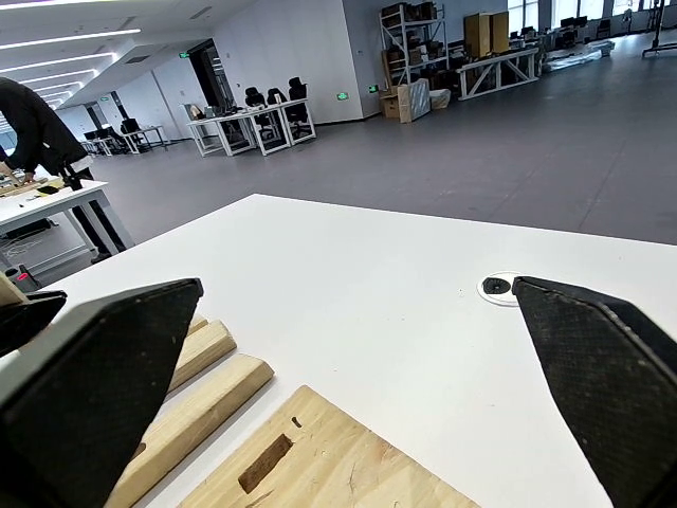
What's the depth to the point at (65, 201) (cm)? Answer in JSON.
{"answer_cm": 140.4}
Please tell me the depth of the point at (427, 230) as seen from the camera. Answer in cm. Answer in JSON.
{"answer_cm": 46.7}
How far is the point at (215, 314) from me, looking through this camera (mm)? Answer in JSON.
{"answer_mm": 399}
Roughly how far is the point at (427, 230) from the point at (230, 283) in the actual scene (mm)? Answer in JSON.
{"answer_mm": 296}
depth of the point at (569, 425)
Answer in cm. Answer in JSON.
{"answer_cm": 7.3}
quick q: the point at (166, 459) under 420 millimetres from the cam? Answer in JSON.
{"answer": true}
